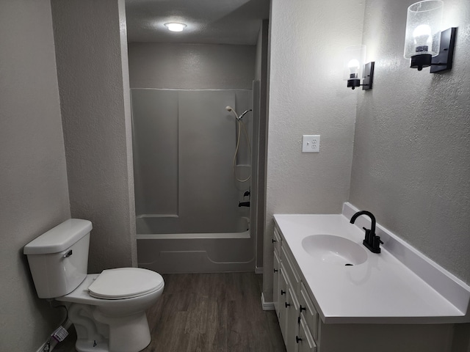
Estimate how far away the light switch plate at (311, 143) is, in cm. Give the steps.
Edges: (302, 143), (320, 143)
Actual span ≈ 12.0 cm
Span in pixels = 320 - 302 = 18 px
Focal length ≈ 310 px
Depth = focal length × actual span / span in pixels = 310 × 12.0 / 18 = 206.7 cm
